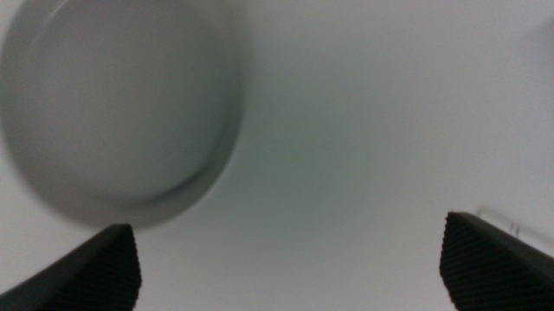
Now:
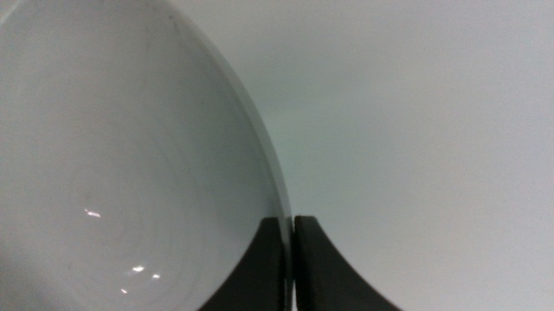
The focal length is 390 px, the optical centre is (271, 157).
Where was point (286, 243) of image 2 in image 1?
on the gripper
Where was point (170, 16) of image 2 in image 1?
out of view
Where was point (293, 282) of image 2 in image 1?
on the gripper
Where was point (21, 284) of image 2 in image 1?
out of view
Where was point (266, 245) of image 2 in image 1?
on the gripper
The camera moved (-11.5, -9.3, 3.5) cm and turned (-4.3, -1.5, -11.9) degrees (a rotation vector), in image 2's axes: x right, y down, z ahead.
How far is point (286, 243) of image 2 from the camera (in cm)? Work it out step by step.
Same point in image 1: it moves with the camera, so can't triangulate
Depth ~ 10.8 cm
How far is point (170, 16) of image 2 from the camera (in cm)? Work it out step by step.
Same point in image 1: out of view, so can't triangulate
Depth ~ 26.5 cm
